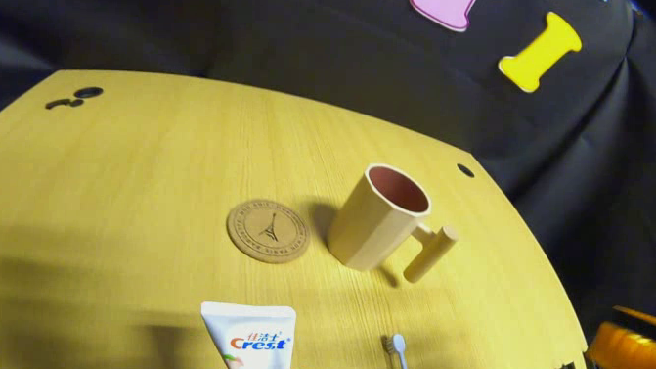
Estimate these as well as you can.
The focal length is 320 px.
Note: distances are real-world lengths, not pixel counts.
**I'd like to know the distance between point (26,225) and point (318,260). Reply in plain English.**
That's roughly 31 centimeters.

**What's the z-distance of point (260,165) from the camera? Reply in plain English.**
Around 42 centimeters.

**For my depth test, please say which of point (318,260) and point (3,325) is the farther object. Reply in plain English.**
Point (318,260).

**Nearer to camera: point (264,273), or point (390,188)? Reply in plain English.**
Point (264,273), it seems.

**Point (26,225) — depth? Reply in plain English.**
It's roughly 20 centimeters from the lens.

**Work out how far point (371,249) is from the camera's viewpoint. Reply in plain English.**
31 centimeters from the camera.

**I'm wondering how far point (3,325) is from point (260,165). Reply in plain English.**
Best guess: 37 centimeters.

